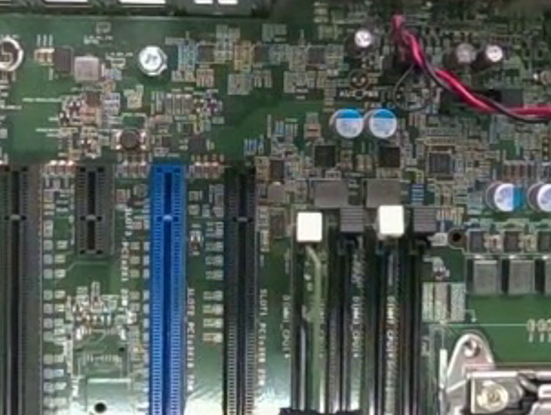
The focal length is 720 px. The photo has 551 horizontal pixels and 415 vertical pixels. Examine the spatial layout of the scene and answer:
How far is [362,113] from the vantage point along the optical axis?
203 mm

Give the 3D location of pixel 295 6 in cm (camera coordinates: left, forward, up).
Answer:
(-0.6, 20.4, 5.8)

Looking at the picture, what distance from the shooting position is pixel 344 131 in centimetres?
19.8

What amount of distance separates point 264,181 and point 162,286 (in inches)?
1.62

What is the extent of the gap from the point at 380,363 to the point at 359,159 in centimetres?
6.0

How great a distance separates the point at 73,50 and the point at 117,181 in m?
0.04

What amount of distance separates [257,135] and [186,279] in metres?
0.05

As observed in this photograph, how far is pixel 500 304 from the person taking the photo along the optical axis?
21.2 cm

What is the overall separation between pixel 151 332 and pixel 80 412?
1.29 inches

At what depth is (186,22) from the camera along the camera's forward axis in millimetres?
204

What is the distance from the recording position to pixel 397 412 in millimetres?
211

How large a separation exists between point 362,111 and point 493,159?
0.04m

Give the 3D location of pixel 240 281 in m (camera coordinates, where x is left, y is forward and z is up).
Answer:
(0.010, 0.206, -0.021)

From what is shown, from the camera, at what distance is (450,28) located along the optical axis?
20.6 cm

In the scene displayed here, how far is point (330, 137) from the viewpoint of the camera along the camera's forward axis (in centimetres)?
20.7

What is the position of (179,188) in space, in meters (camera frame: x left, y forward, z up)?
(0.026, 0.198, 0.005)

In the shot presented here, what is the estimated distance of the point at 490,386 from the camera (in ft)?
0.68

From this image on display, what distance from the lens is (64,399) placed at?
20.9 cm
